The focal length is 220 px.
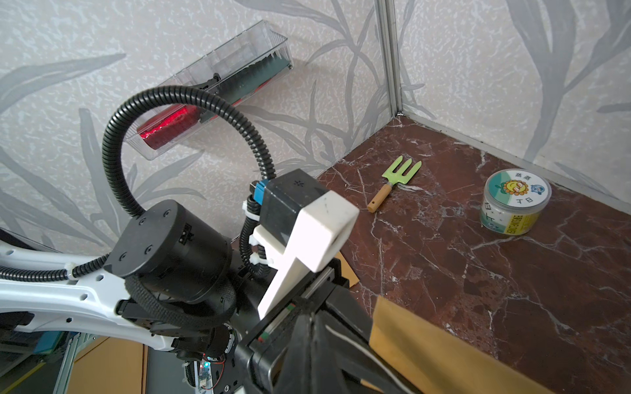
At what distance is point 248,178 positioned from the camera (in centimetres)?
68.5

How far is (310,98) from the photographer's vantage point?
63.7 centimetres

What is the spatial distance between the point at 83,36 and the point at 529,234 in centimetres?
86.8

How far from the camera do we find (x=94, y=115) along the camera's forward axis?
452 millimetres

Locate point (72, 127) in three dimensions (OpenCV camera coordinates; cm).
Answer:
(-47.5, -13.4, 44.8)

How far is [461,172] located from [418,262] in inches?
9.48

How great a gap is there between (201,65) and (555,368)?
77.4cm

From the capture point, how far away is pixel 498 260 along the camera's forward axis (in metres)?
0.403

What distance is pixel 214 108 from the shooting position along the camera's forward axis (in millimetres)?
135

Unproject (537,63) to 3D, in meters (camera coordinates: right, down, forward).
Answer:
(0.409, -0.223, 0.395)

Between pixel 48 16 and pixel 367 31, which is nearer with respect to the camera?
pixel 48 16

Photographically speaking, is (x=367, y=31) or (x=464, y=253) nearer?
(x=464, y=253)

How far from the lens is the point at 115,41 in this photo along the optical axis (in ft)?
1.345

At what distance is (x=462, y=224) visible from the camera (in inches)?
18.15

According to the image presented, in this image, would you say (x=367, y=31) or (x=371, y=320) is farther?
(x=367, y=31)

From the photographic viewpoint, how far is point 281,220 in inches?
4.61

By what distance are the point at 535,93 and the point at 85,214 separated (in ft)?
3.314

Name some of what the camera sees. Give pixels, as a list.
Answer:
- thin pale string (373, 357)
